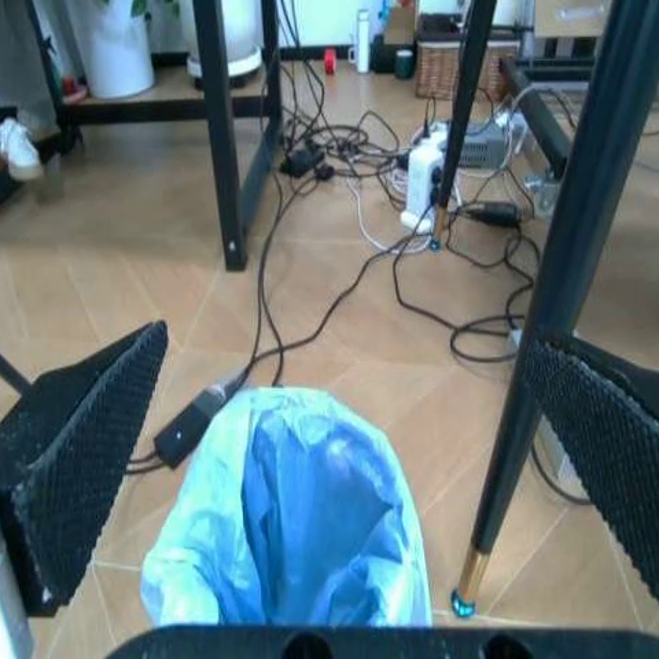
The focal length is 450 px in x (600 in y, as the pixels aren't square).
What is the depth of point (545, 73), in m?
1.684
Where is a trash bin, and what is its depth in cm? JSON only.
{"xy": [293, 525], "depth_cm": 52.0}
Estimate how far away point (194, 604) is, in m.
0.373
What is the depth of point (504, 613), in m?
0.598
